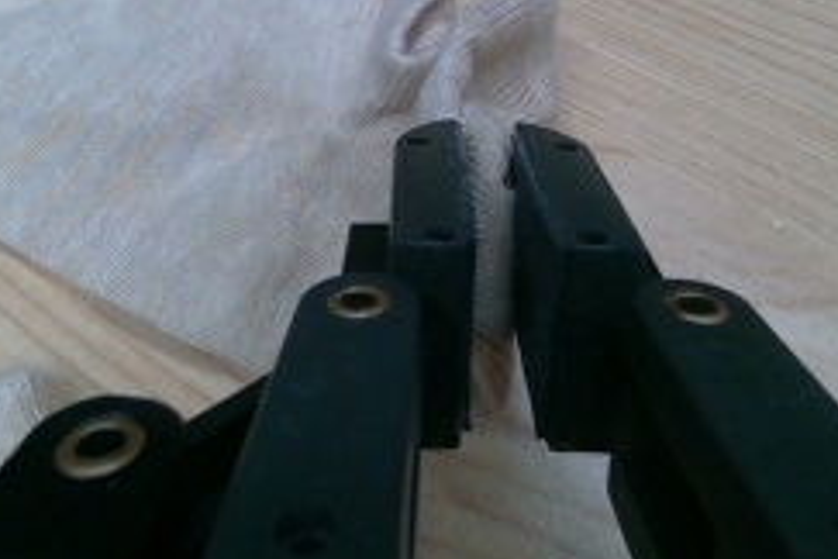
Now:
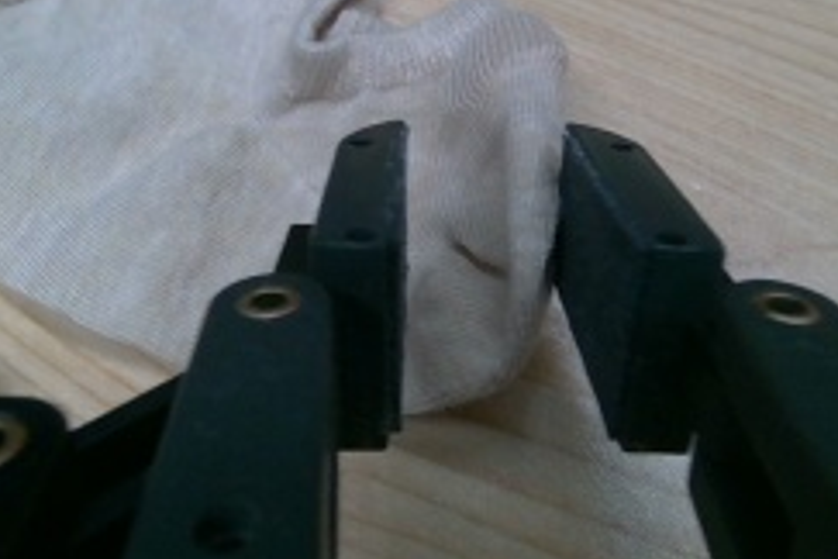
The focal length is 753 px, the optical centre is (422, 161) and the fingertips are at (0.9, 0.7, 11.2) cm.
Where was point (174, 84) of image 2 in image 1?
[253, 85]
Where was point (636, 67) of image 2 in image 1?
[713, 98]
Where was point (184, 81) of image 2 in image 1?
[264, 82]
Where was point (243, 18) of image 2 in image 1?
[317, 20]
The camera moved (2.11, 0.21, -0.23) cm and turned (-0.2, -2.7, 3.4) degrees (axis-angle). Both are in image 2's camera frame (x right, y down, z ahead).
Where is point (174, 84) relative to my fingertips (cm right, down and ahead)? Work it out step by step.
In image 1: (253, 85)
Lens distortion: small
Corrected for the turn = (253, 85) rotated by (0.2, 2.7, -3.4) degrees = (286, 92)
Disparity in x = 286 - 174 = 112 px
Pixels from centre = 286 - 422 = -136 px
Depth = (focal length * move right - pixels from centre * move ahead) / disparity = (753 * 2.11 - (-136) * (-0.23)) / 112 = (1588.83 - 31.28) / 112 = 1557.55 / 112 = 13.9 cm
Right of the camera = (x - centre x) * depth / focal length = (174 - 422) * 13.9 / 753 = -4.6 cm
Down from the camera = (y - centre y) * depth / focal length = (84 - 161) * 13.9 / 753 = -1.4 cm
Offset = (right, down, depth) - fingertips = (-4.6, -1.4, 13.9) - (0.9, 0.7, 11.2) = (-5.5, -2.1, 2.7) cm
Would closing now pinch that exact spot? no
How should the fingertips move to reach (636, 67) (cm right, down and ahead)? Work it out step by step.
In image 1: (713, 98)
Lens distortion: small
Corrected for the turn = (713, 98) rotated by (0.2, 2.7, -3.4) degrees = (750, 76)
Disparity in x = 750 - 636 = 114 px
Pixels from centre = 750 - 422 = 328 px
Depth = (focal length * move right - pixels from centre * move ahead) / disparity = (753 * 2.11 - 328 * (-0.23)) / 114 = (1588.83 - (-75.44)) / 114 = 1664.27 / 114 = 14.6 cm
Right of the camera = (x - centre x) * depth / focal length = (636 - 422) * 14.6 / 753 = 4.1 cm
Down from the camera = (y - centre y) * depth / focal length = (67 - 161) * 14.6 / 753 = -1.8 cm
Offset = (right, down, depth) - fingertips = (4.1, -1.8, 14.6) - (0.9, 0.7, 11.2) = (3.2, -2.5, 3.4) cm
Would closing now pinch that exact spot? no
